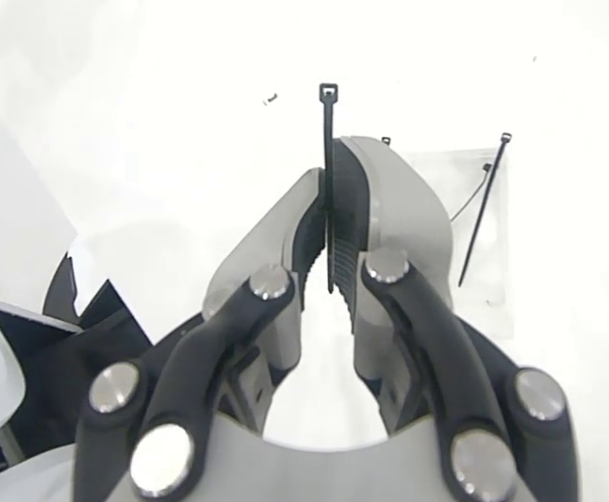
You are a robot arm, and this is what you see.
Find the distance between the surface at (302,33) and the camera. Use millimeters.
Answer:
roughly 263 millimeters
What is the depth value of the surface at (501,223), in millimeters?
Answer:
roughly 234 millimeters
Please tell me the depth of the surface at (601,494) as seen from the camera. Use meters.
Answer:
roughly 0.238 meters
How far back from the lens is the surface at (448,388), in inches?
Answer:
roughly 2.8 inches
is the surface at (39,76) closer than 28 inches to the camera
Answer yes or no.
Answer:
yes
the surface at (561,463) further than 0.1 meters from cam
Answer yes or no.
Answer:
no
